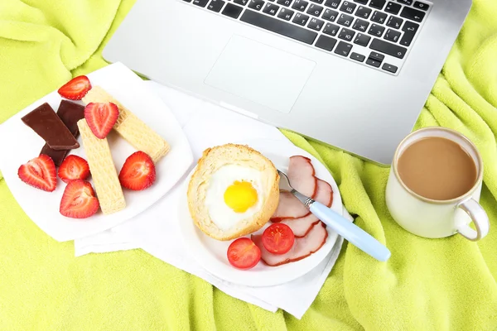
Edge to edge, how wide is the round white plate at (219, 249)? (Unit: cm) approximately 16.3 cm
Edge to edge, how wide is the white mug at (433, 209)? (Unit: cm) approximately 10.1 cm
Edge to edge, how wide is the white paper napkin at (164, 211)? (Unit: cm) approximately 30.3 cm
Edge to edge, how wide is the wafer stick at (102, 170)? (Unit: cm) approximately 2.7 cm
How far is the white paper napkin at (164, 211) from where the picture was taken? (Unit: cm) approximately 105.0 cm
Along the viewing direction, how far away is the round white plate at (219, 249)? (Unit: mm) approximately 1014 mm
